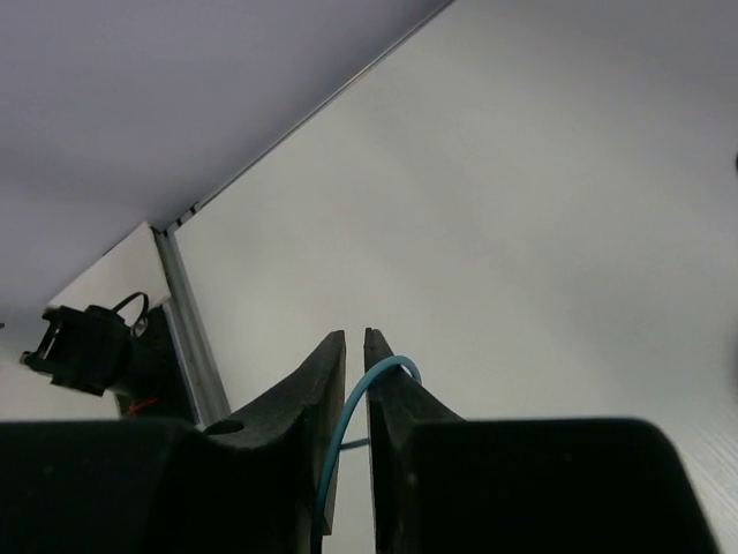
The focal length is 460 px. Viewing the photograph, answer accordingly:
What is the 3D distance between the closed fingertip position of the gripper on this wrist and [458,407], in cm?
27.6

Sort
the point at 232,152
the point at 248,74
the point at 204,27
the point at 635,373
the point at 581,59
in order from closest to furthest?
the point at 635,373, the point at 581,59, the point at 204,27, the point at 248,74, the point at 232,152

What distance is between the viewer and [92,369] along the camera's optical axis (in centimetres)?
45.8

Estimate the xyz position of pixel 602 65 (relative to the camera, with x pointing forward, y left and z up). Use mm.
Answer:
(495, -254, 236)

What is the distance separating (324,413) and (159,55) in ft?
2.14

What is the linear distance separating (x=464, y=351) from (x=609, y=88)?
0.32 metres

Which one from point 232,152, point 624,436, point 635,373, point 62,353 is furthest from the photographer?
point 232,152

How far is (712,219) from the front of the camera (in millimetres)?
377

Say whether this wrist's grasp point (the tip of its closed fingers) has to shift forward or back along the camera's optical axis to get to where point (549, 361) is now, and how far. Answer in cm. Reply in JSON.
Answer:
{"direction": "forward", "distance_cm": 23.3}

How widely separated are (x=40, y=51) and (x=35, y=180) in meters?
0.18

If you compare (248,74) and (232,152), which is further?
(232,152)

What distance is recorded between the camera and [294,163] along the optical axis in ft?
2.10

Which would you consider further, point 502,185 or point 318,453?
point 502,185

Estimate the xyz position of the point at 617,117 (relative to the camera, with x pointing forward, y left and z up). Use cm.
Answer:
(45.9, -25.0, 16.6)

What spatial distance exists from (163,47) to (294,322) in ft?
1.33

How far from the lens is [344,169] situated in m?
0.59

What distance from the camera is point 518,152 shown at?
490mm

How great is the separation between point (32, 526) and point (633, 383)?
0.40 meters

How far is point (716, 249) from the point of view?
0.37 m

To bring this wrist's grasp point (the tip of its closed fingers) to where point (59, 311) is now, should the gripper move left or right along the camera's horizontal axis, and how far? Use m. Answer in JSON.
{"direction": "left", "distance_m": 0.304}

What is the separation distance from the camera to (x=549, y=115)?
0.49m

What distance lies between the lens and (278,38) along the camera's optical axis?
647mm

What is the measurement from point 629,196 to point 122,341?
0.53 m

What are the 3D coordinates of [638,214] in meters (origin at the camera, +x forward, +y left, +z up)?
(0.406, -0.240, 0.060)

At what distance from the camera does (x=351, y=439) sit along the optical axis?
42.5cm

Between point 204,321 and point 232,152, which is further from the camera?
point 232,152

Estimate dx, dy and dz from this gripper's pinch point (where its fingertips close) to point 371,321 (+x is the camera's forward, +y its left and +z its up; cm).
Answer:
(32.3, -0.6, -2.3)
